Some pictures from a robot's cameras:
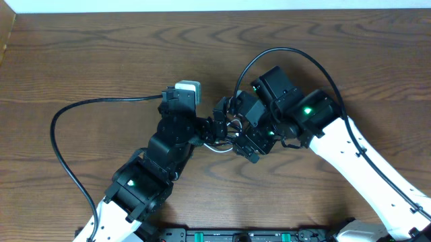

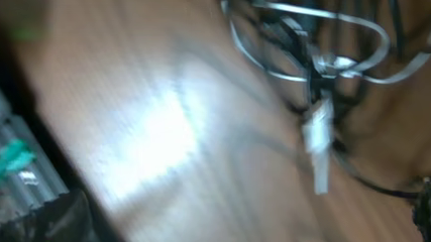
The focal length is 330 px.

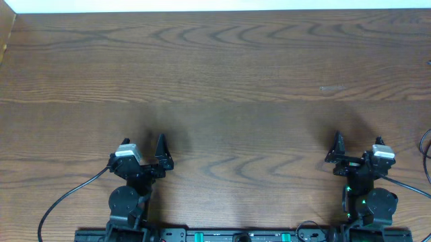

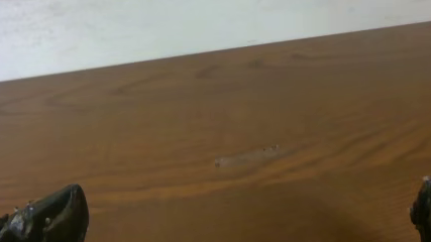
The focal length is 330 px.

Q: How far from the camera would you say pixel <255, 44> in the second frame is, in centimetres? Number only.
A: 28.0
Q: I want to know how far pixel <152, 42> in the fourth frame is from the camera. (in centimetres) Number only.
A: 60.1
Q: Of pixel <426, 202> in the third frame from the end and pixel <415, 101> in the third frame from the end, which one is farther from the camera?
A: pixel <415, 101> in the third frame from the end
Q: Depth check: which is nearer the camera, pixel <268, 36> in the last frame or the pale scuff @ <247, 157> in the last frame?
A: pale scuff @ <247, 157> in the last frame
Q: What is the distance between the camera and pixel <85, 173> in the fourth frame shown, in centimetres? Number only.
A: 38.1
